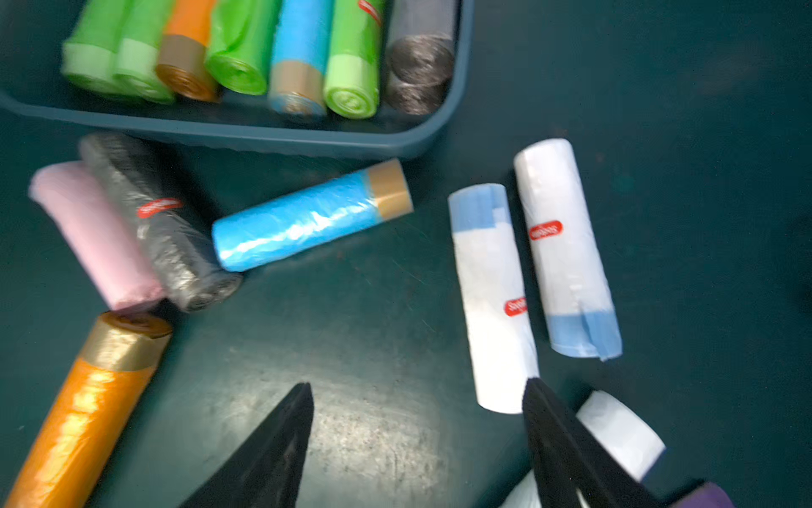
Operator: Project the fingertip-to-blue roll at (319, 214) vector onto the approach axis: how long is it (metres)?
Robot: 0.142
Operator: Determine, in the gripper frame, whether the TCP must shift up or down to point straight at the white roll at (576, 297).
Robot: down
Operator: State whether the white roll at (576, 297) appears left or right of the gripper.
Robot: right
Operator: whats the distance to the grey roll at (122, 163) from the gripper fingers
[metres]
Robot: 0.289
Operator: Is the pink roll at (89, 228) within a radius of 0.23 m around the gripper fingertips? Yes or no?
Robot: no
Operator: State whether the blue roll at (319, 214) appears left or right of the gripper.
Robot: left
